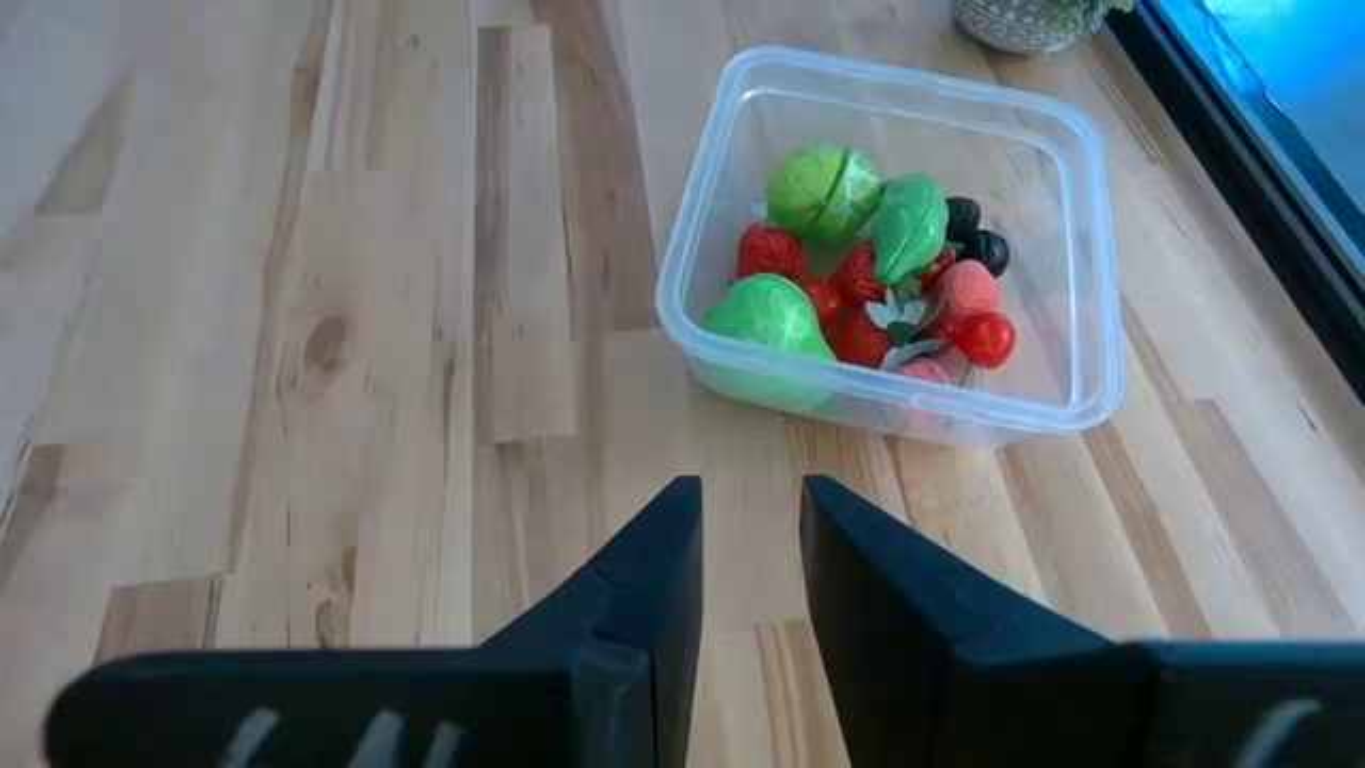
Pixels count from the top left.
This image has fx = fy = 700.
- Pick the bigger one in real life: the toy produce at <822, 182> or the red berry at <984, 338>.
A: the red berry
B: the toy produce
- B
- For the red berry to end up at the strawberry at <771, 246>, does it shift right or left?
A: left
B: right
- A
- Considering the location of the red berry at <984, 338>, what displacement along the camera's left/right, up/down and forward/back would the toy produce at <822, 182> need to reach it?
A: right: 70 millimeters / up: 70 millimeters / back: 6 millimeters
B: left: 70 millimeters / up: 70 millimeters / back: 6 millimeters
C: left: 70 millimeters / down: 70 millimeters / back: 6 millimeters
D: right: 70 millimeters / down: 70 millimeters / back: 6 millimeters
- D
